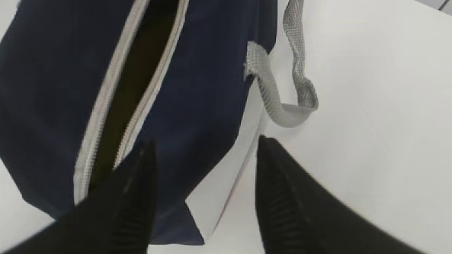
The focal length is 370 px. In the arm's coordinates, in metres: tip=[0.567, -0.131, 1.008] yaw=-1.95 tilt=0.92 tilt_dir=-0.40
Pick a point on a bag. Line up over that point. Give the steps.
Bag: at (185, 10)
Where the gripper would land: (195, 239)
Error right in the image ≈ -0.010 m
Error up in the image ≈ 0.105 m
Image right, in the arm's axes = (cos(yaw), sin(yaw)) = (cos(-1.95), sin(-1.95)) = (-0.370, -0.929)
Image up, in the arm's axes = (-sin(yaw), cos(yaw)) = (0.929, -0.370)
Move = error right × image right + error up × image up = -0.010 × (-0.370, -0.929) + 0.105 × (0.929, -0.370) = (0.101, -0.030) m
Goal = tip + move = (0.567, -0.131) + (0.101, -0.030) = (0.668, -0.161) m
Distance to move = √(0.101² + (-0.030)²) = 0.105 m
Lined up to begin with (within 0.02 m)? 0.105 ≥ 0.02, so no
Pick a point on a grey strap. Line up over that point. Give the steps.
Grey strap: at (288, 115)
Where the gripper would land: (195, 239)
Error right in the image ≈ 0.057 m
Error up in the image ≈ 0.060 m
Image right, in the arm's axes = (cos(yaw), sin(yaw)) = (cos(-1.95), sin(-1.95)) = (-0.370, -0.929)
Image up, in the arm's axes = (-sin(yaw), cos(yaw)) = (0.929, -0.370)
Move = error right × image right + error up × image up = 0.057 × (-0.370, -0.929) + 0.060 × (0.929, -0.370) = (0.035, -0.075) m
Goal = tip + move = (0.567, -0.131) + (0.035, -0.075) = (0.602, -0.206) m
Distance to move = √(0.035² + (-0.075)²) = 0.083 m
Lined up to begin with (within 0.02 m)? 0.083 ≥ 0.02, so no
